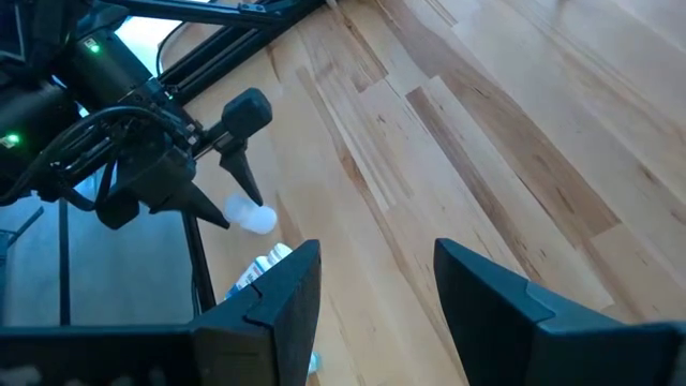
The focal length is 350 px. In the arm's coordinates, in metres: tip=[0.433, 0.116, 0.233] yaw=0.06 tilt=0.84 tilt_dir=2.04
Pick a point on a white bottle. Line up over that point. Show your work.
White bottle: at (255, 218)
Where the gripper would land: (470, 307)
Offset right in the picture ≈ -0.207 m
Offset up in the picture ≈ 0.095 m
Picture right, in the arm's axes = (cos(yaw), sin(yaw)) = (cos(0.06), sin(0.06)) = (0.998, 0.060)
Picture up, in the arm's axes = (-sin(yaw), cos(yaw)) = (-0.060, 0.998)
Move = offset right × picture right + offset up × picture up = -0.207 × (0.998, 0.060) + 0.095 × (-0.060, 0.998) = (-0.212, 0.082) m
Goal = tip + move = (0.433, 0.116) + (-0.212, 0.082) = (0.221, 0.198) m
Length of the move = √((-0.212)² + 0.082²) = 0.227 m
Already lined up (within 0.02 m)? 0.227 ≥ 0.02, so no
